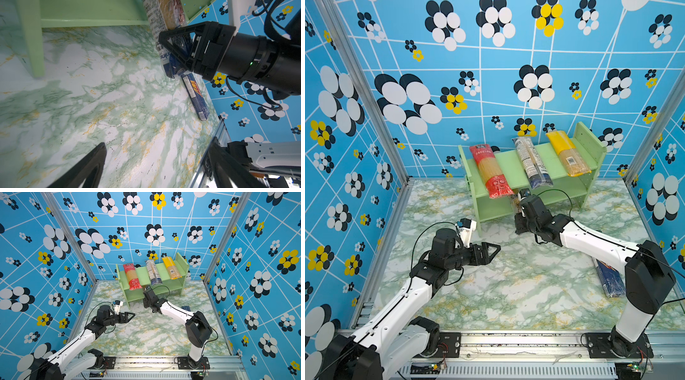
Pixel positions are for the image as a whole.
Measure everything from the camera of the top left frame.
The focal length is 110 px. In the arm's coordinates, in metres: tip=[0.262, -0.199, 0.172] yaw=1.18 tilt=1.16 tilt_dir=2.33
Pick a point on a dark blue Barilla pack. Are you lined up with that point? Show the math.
Dark blue Barilla pack: pixel (195, 96)
Where the gripper would land if it went straight down: (97, 150)
Error right in the picture ~ 0.353 m
Error up in the picture ~ 0.206 m
Picture right, in the arm's axes = (cos(yaw), sin(yaw)) = (cos(1.18), sin(1.18)) = (0.381, 0.925)
Picture up, in the arm's axes = (-sin(yaw), cos(yaw)) = (-0.925, 0.381)
Move = error right * picture right + error up * picture up = 0.353 * (0.381, 0.925) + 0.206 * (-0.925, 0.381) = (-0.056, 0.405) m
New position = tip + move = (0.262, -0.199) + (-0.056, 0.405) = (0.206, 0.206) m
Length of the move = sqrt((-0.056)**2 + 0.405**2) = 0.409 m
Lined up (within 0.02 m)? 0.409 >= 0.02, so no
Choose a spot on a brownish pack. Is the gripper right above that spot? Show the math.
Brownish pack: pixel (164, 54)
Where the gripper would land if it went straight down: (97, 150)
Error right in the picture ~ 0.033 m
Error up in the picture ~ 0.143 m
Picture right, in the arm's axes = (cos(yaw), sin(yaw)) = (cos(1.18), sin(1.18)) = (0.381, 0.925)
Picture up, in the arm's axes = (-sin(yaw), cos(yaw)) = (-0.925, 0.381)
Move = error right * picture right + error up * picture up = 0.033 * (0.381, 0.925) + 0.143 * (-0.925, 0.381) = (-0.120, 0.085) m
New position = tip + move = (0.262, -0.199) + (-0.120, 0.085) = (0.142, -0.114) m
Length of the move = sqrt((-0.120)**2 + 0.085**2) = 0.147 m
Lined up (within 0.02 m)? 0.147 >= 0.02, so no
